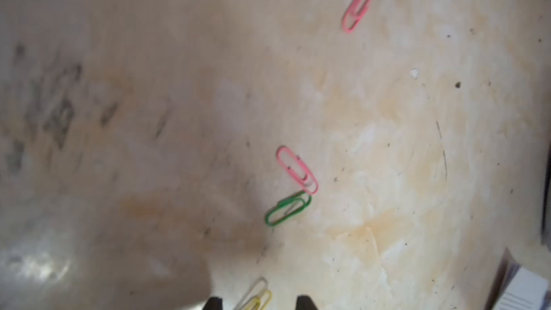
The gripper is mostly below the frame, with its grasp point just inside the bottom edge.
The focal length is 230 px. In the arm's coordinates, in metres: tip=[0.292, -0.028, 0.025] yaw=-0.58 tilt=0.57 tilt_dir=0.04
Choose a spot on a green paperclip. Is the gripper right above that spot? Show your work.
Green paperclip: pixel (292, 200)
Where the gripper would land: (242, 287)
Error right in the image ≈ 0.028 m
Error up in the image ≈ 0.037 m
Image right, in the arm's axes = (cos(yaw), sin(yaw)) = (cos(-0.58), sin(-0.58)) = (0.836, -0.548)
Image up, in the arm's axes = (-sin(yaw), cos(yaw)) = (0.548, 0.836)
Move = error right × image right + error up × image up = 0.028 × (0.836, -0.548) + 0.037 × (0.548, 0.836) = (0.044, 0.016) m
Target = tip + move = (0.292, -0.028) + (0.044, 0.016) = (0.336, -0.012) m
Length of the move = √(0.044² + 0.016²) = 0.047 m
Lined up (within 0.02 m)? 0.047 ≥ 0.02, so no
